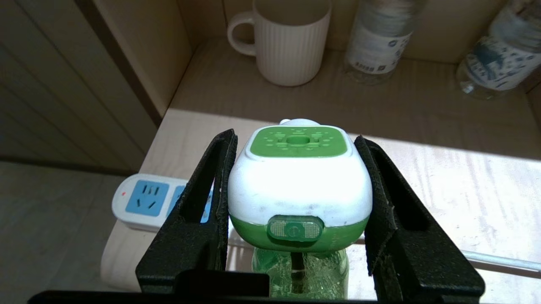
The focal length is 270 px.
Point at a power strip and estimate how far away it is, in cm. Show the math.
Location: (148, 200)
Endpoints: (143, 229), (152, 175)
Size in the image = √((152 - 143)² + (229 - 175)²) = 55 px
Physical size ≈ 5.6 cm
Distance = focal length × physical size / size in the image = 270 × 5.6 / 55 = 27.5 cm
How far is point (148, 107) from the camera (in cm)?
33.7
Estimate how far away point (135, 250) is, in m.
0.287
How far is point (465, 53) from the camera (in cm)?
37.8
